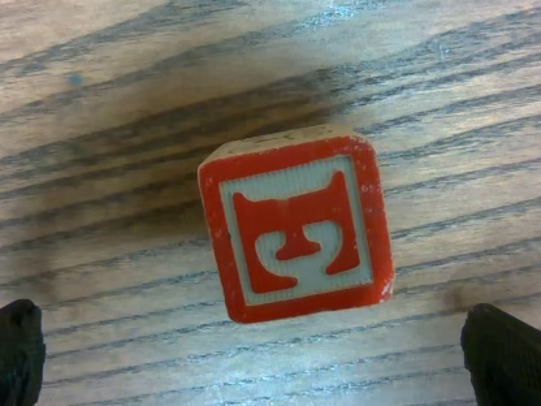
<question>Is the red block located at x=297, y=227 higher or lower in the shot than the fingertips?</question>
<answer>higher</answer>
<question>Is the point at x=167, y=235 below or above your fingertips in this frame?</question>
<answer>above</answer>
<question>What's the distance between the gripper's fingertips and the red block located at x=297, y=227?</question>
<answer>3.5 centimetres</answer>
